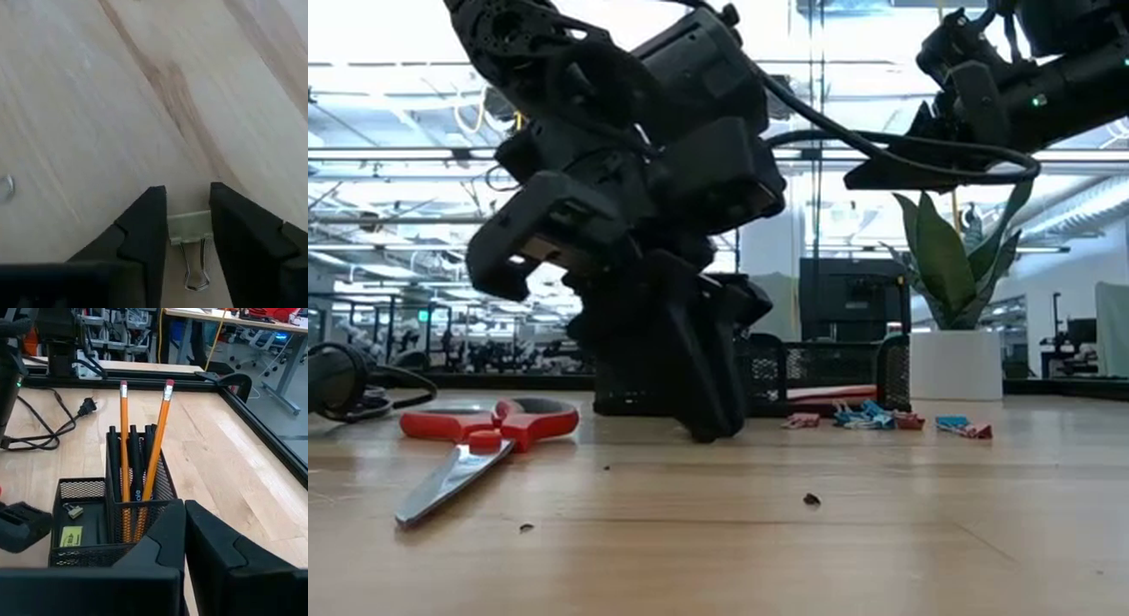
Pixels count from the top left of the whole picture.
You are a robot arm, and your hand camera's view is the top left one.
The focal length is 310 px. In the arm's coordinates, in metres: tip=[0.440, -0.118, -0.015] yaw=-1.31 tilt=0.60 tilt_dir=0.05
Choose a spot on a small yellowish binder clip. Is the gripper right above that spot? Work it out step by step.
Small yellowish binder clip: at (189, 229)
Spot straight below the gripper: (185, 193)
Offset right in the image ≈ 0.000 m
Offset up in the image ≈ -0.012 m
Image right, in the arm's axes = (cos(yaw), sin(yaw)) = (cos(-1.31), sin(-1.31)) = (0.258, -0.966)
Image up, in the arm's axes = (-sin(yaw), cos(yaw)) = (0.966, 0.258)
Move = offset right × image right + offset up × image up = 0.000 × (0.258, -0.966) + (-0.012) × (0.966, 0.258) = (-0.012, -0.003) m
Goal = tip + move = (0.440, -0.118) + (-0.012, -0.003) = (0.428, -0.121) m
Distance to move = √((-0.012)² + (-0.003)²) = 0.012 m
Lined up (within 0.02 m)? 0.012 < 0.02, so yes
